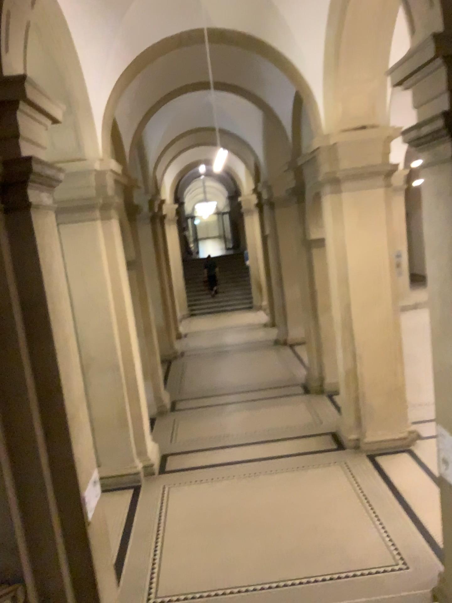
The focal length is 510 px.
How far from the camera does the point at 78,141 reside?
4387 millimetres

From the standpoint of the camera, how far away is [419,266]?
13.6 ft

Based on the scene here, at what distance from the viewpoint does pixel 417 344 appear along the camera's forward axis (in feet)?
14.6

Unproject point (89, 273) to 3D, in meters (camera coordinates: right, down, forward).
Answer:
(-1.20, -0.23, 4.42)

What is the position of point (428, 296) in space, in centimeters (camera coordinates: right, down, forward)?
(157, -2, 394)

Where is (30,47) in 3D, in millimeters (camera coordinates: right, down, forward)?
(-1391, -1789, 3586)

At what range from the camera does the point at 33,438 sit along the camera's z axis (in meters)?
3.44

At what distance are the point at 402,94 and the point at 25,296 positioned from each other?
3.16 metres

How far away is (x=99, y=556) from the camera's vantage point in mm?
3951

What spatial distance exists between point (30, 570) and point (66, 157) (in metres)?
3.12

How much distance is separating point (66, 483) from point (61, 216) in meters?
2.00

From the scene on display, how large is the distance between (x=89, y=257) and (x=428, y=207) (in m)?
2.82

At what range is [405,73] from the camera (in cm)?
382

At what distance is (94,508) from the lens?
3.91 meters

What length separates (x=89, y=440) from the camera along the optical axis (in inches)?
158

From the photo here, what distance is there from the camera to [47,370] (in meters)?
3.56
